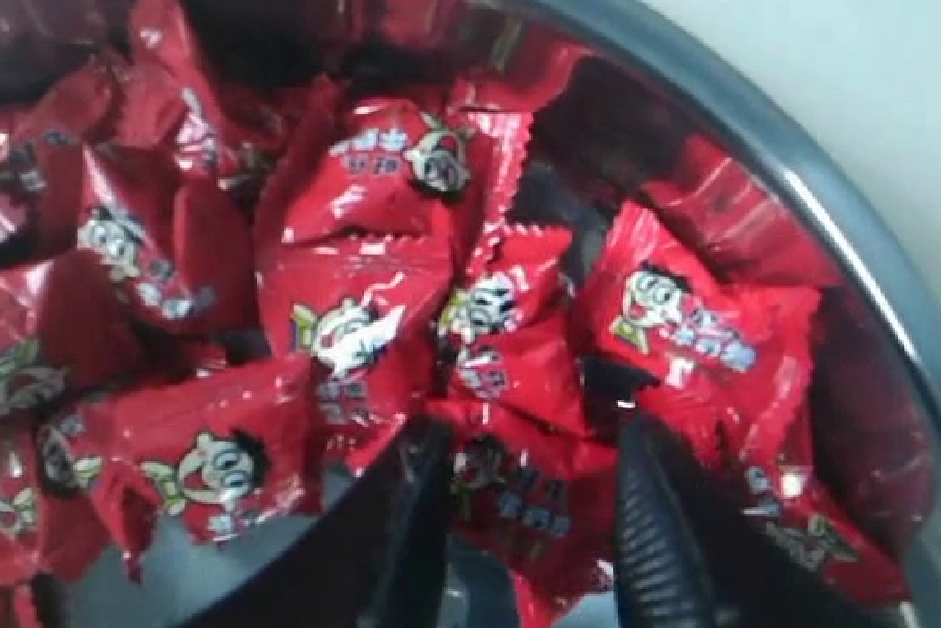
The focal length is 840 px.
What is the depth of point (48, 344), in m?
0.122
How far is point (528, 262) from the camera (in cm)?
13.2
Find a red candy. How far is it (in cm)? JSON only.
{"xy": [167, 237], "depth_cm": 12.7}
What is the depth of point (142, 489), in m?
0.123
